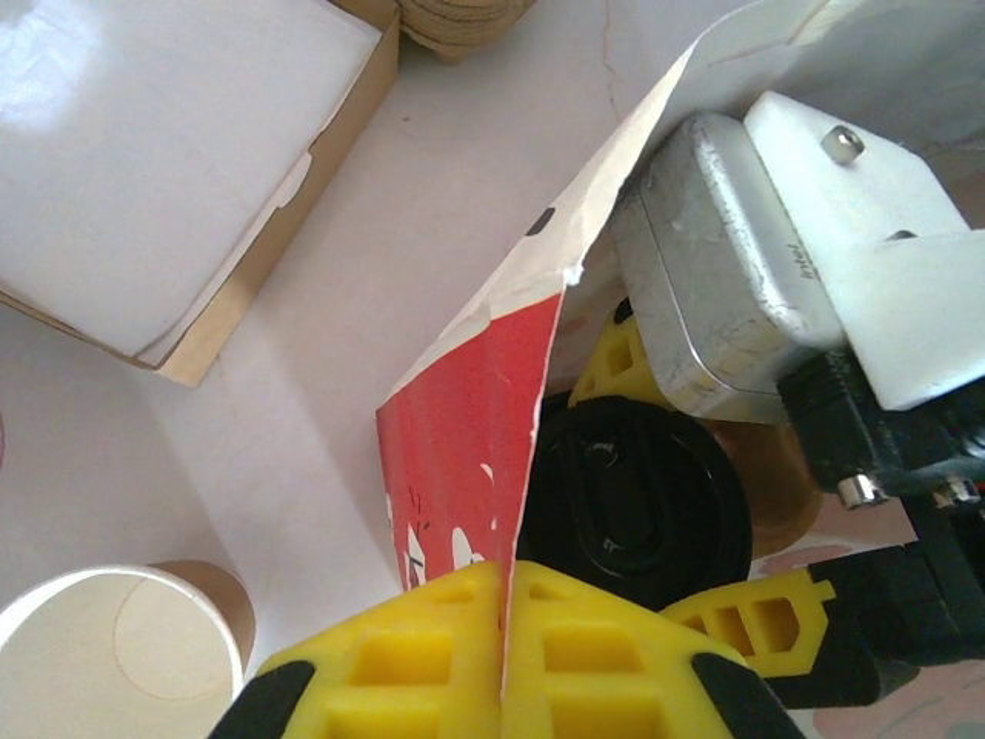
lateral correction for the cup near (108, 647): left
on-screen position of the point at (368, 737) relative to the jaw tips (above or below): below
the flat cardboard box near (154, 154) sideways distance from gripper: left by 6.6 inches
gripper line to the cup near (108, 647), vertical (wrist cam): down by 6.4 inches
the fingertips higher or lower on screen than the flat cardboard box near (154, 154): lower
